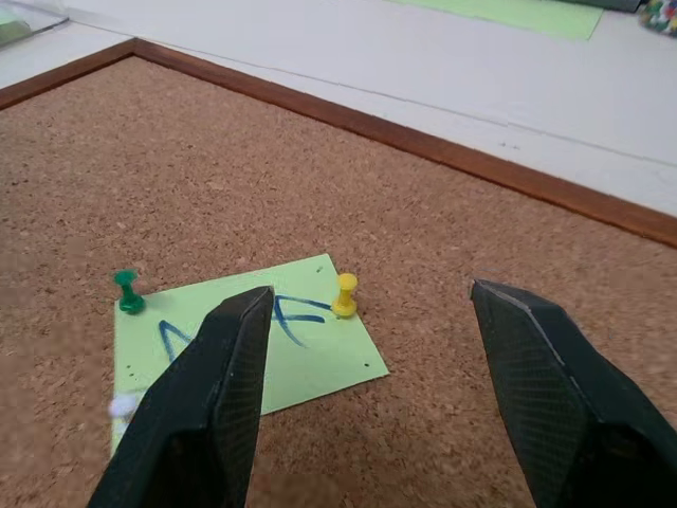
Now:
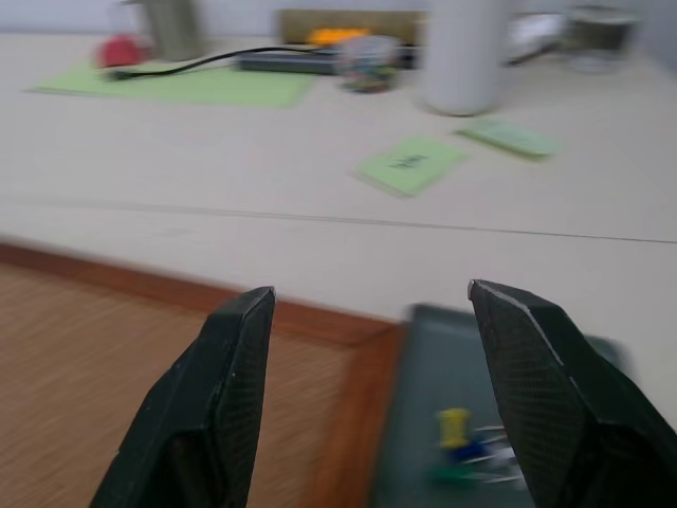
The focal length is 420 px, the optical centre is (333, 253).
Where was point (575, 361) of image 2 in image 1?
on the gripper
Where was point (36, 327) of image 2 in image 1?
[406, 205]
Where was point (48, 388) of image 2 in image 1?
[447, 270]
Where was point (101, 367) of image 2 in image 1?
[497, 263]
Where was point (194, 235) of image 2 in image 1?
[524, 152]
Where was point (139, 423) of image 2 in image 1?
on the gripper
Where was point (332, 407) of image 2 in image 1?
out of view
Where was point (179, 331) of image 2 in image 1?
[573, 247]
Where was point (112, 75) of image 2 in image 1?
out of view
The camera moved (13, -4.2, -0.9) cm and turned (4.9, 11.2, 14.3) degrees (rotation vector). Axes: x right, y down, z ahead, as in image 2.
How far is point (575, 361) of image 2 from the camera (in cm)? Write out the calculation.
Match in image 1: it moves with the camera, so can't triangulate
Estimated depth: about 6.6 cm
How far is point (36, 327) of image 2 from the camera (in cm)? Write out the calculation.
Match in image 1: (406, 205)
Lens distortion: small
With the camera's turn undone = (406, 205) rotated by (-4.9, -11.2, -14.3) degrees = (314, 235)
Shift in x = 314 - 36 = 278 px
Pixels from centre = 314 - 333 = -19 px
Depth = (focal length * move right - pixels from centre * move ahead) / shift = (420 * 13 - (-19) * (-0.9)) / 278 = (5460 - 17.1) / 278 = 5442.9 / 278 = 19.6 cm
